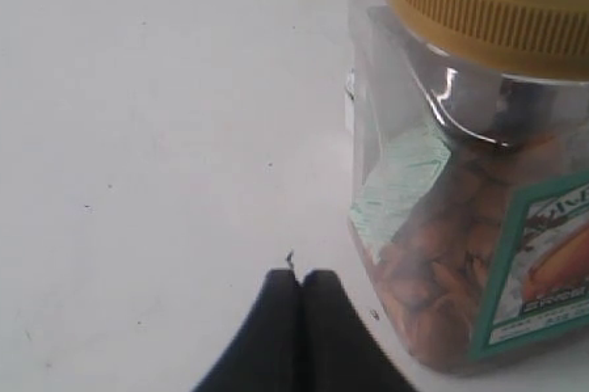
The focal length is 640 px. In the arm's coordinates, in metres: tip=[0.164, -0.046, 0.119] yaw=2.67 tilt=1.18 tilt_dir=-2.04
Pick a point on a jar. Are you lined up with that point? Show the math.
Jar: at (533, 21)
Spot straight below the gripper: below the image
Offset right in the image ≈ 0.050 m
Offset up in the image ≈ 0.054 m
Image right, in the arm's axes = (cos(yaw), sin(yaw)) = (cos(2.67), sin(2.67)) = (-0.891, 0.454)
Image up, in the arm's axes = (-sin(yaw), cos(yaw)) = (-0.454, -0.891)
Move = offset right · image right + offset up · image up = 0.050 · (-0.891, 0.454) + 0.054 · (-0.454, -0.891) = (-0.069, -0.025) m
Target = tip + move = (0.164, -0.046) + (-0.069, -0.025) = (0.095, -0.071) m
Length of the move = √((-0.069)² + (-0.025)²) = 0.073 m
Lined up (within 0.02 m)? 0.073 ≥ 0.02, so no
